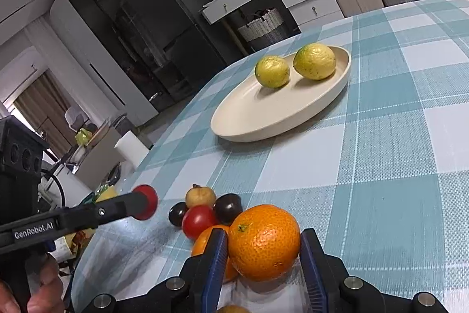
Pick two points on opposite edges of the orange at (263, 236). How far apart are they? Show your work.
Physical size ≈ 3.8 cm
Edges: (263, 204), (265, 280)
Apparent size = sqrt((265 - 263)^2 + (280 - 204)^2) = 76 px
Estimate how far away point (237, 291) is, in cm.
15.5
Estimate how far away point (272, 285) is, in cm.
14.6
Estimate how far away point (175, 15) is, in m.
1.689
